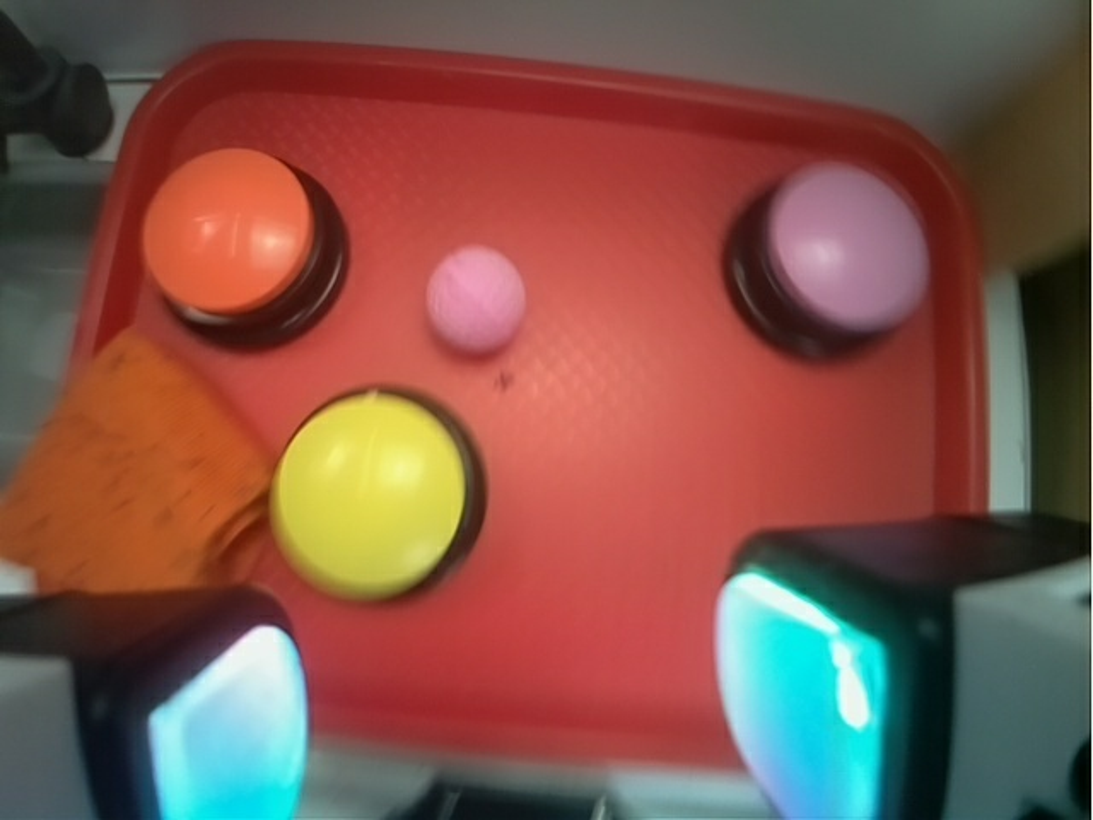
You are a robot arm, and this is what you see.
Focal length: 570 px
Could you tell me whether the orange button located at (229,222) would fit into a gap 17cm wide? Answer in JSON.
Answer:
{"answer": true}
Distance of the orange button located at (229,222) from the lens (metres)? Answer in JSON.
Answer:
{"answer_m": 0.217}
